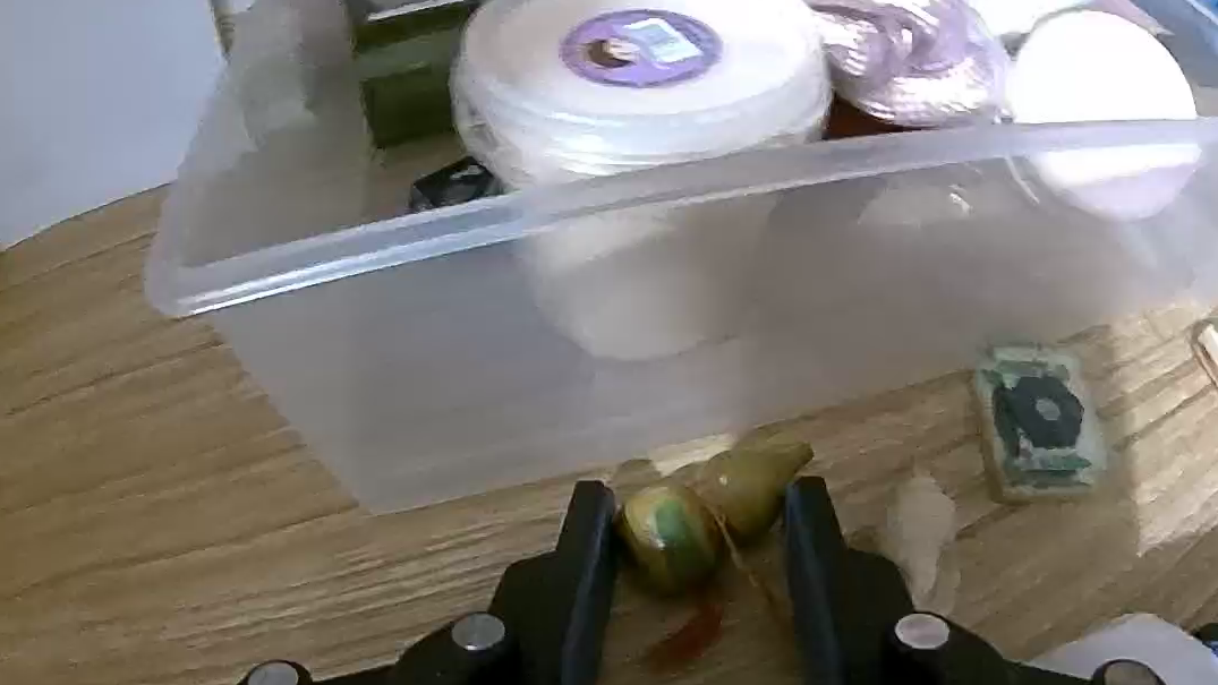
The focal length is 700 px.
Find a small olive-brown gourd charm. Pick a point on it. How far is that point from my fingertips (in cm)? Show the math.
Where the fingertips would meet: at (701, 504), depth ~ 13.1 cm
Small olive-brown gourd charm: at (669, 528), depth ~ 11.3 cm
Ahead = object depth - fingertip depth = 11.3 - 13.1 = -1.8 cm
Right of the fingertips ~ -0.5 cm
Down from the fingertips ~ 0.0 cm
Distance = sqrt(ahead**2 + right**2 + down**2) = sqrt((-1.8)**2 + (-0.5)**2 + 0.0**2) = 1.9 cm
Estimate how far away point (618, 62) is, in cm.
11.5
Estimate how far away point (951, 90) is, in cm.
13.6
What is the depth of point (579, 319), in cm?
9.6
